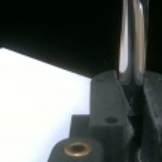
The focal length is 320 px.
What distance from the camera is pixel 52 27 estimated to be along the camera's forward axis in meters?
1.23

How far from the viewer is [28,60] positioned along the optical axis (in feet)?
1.89

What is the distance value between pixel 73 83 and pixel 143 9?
43.9 centimetres

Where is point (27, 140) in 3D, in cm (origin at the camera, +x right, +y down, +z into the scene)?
(-6.2, 6.9, 38.0)

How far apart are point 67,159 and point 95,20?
3.648ft

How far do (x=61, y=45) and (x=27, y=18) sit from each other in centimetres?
17.2

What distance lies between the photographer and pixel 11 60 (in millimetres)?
564

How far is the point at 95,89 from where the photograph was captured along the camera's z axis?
9.6 cm

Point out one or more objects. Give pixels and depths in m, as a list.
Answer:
- makeup brush (135, 26): 0.092 m

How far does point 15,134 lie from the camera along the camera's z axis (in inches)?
15.17

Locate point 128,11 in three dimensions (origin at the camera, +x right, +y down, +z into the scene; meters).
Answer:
(0.014, -0.020, 0.091)

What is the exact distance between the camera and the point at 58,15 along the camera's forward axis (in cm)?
120.3

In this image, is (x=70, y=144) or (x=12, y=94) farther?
(x=12, y=94)

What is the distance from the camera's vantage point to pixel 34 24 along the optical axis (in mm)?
1257

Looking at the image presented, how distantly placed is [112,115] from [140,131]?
0.02 m

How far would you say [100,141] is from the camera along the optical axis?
0.257ft
